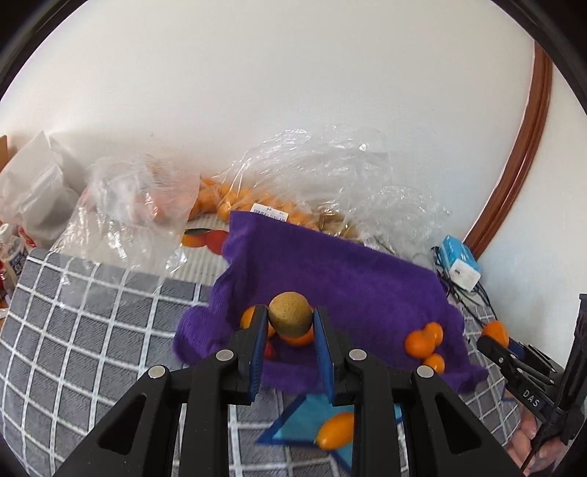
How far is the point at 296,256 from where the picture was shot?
0.31m

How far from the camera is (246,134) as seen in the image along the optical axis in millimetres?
345

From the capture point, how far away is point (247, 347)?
0.08 m

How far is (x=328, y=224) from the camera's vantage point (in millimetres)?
369

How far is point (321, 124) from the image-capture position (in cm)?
34.8

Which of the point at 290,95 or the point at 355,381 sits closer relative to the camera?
the point at 355,381

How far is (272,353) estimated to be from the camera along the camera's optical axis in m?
0.18

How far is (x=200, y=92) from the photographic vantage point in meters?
0.28

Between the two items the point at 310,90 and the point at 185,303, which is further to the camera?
the point at 310,90

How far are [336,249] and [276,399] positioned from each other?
0.727 feet

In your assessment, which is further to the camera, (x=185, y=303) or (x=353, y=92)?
(x=353, y=92)

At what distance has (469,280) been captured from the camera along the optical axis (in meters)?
0.40

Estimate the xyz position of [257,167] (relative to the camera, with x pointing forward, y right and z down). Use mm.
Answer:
(336, -51, -137)

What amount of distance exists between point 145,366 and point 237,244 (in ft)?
0.53

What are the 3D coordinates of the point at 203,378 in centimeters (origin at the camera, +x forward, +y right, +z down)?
(6.3, -2.9, 4.1)

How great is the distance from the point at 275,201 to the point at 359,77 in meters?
0.27

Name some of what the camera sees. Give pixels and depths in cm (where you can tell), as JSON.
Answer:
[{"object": "purple towel", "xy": [330, 268], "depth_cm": 32.1}, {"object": "brown kiwi", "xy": [290, 314], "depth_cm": 11.2}, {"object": "oval kumquat", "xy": [336, 429], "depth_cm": 13.9}, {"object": "checked grey cloth", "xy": [92, 316]}]

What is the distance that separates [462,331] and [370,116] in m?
0.40
